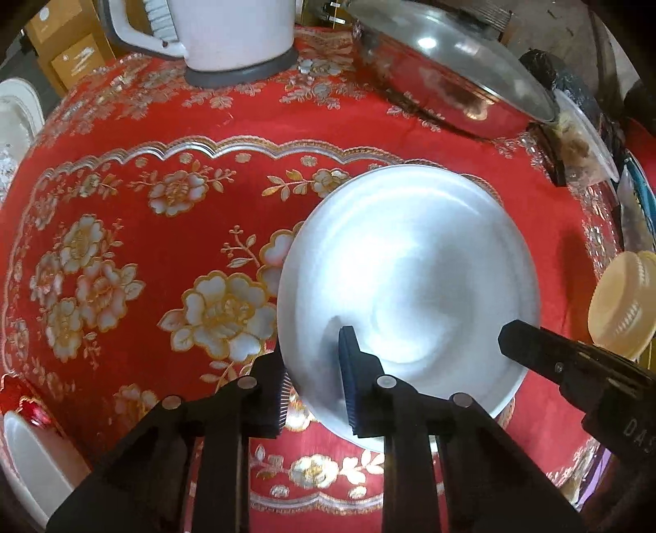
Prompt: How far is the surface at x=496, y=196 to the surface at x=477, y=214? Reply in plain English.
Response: I get 0.124 metres.

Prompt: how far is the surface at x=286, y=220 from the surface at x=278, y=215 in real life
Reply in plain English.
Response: Close to 0.007 metres.

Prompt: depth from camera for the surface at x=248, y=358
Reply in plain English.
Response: It's 0.141 metres away.

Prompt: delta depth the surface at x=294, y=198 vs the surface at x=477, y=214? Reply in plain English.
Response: About 0.060 metres further away.

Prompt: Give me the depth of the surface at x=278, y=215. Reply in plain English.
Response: Approximately 0.166 metres.

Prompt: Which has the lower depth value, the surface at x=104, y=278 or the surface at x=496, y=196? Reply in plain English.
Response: That's the surface at x=104, y=278.

